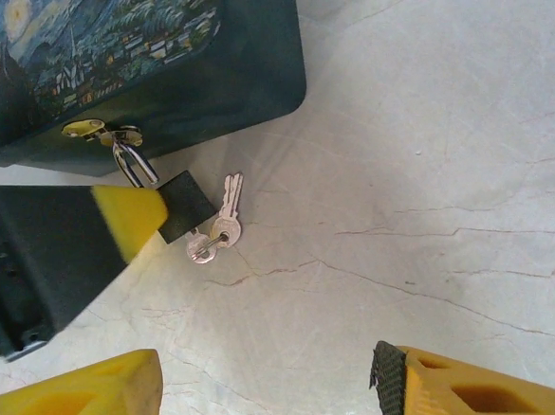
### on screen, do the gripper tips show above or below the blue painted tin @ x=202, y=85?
below

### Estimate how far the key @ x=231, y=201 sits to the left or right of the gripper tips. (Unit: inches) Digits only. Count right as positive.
-0.8

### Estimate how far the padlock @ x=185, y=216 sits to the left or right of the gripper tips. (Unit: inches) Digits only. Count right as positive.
-1.8

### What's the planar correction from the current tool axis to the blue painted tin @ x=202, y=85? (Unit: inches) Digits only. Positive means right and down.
[-1.0, -2.3]

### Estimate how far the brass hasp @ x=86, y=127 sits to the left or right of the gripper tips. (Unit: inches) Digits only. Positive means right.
-3.2

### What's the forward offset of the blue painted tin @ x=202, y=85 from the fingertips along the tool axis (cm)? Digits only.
8.6

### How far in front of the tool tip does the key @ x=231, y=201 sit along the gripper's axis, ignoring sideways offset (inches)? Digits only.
4.7

